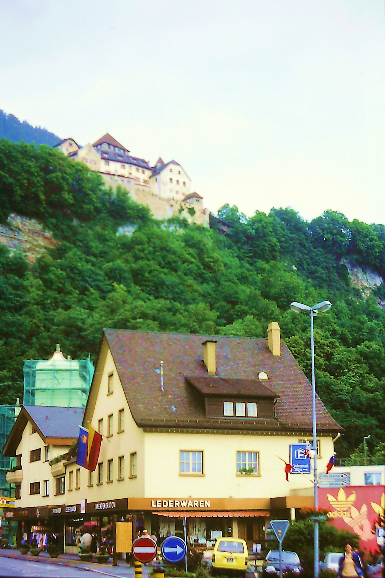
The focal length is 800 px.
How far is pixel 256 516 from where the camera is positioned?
41.9 m

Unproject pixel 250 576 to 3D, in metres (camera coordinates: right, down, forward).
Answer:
(2.14, 10.50, 29.19)

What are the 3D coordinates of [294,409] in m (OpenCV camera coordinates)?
(5.93, 7.00, 46.28)

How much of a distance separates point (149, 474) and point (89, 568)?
709 cm

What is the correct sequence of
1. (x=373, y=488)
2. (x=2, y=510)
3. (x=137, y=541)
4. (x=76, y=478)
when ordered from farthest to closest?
(x=2, y=510) > (x=76, y=478) > (x=373, y=488) > (x=137, y=541)

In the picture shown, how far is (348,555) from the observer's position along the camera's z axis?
22.1m

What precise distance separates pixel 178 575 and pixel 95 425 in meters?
22.9

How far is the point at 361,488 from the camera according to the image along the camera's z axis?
35281 millimetres

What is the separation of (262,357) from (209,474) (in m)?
10.3

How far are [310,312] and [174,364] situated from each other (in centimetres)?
1456

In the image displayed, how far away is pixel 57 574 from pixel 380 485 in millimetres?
15016

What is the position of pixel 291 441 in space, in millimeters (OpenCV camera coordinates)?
(5529, 8538, 44594)

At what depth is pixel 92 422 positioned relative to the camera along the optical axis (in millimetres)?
50250

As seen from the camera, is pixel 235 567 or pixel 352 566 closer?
pixel 352 566

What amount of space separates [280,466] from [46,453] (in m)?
20.8

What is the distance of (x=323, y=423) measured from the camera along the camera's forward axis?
45594 millimetres

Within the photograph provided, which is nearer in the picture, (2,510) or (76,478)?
(76,478)

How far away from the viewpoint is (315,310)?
33.4 meters

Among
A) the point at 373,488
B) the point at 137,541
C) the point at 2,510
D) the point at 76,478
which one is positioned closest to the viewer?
the point at 137,541

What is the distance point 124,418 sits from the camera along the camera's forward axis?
4425 centimetres

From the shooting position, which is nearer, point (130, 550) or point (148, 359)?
point (130, 550)

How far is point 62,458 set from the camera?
2057 inches

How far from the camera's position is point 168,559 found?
632 inches
